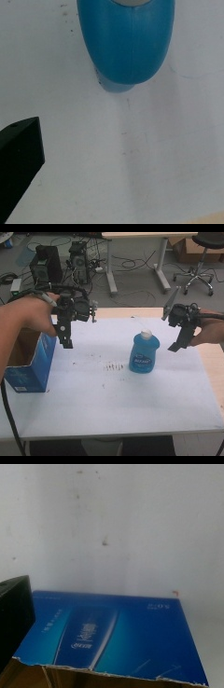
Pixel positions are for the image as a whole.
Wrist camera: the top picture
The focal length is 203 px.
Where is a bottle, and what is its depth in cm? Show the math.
Position in the image: (126, 42)
Edge pixels: (86, 45), (168, 45)
Span in the image = 168 − 86 = 82 px
Actual span ≈ 4.6 cm
Depth = focal length × actual span / span in the image = 203 × 4.6 / 82 = 11.4 cm
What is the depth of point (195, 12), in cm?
26.6
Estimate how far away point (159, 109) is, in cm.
27.0
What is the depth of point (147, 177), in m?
0.27
